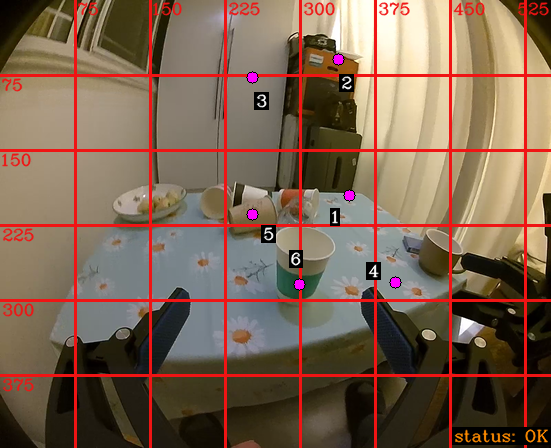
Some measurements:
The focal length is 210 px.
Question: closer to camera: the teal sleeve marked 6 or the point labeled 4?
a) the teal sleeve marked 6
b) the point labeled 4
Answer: a

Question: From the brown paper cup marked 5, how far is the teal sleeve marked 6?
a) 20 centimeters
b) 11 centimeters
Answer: a

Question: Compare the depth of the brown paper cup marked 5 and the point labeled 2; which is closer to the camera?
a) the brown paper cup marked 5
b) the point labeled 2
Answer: a

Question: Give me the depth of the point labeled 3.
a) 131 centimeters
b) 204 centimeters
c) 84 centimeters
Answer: a

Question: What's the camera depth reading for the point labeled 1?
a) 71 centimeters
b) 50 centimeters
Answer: a

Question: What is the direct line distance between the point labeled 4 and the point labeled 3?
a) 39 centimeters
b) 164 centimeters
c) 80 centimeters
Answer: b

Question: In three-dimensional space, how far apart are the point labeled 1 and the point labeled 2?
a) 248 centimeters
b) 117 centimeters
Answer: b

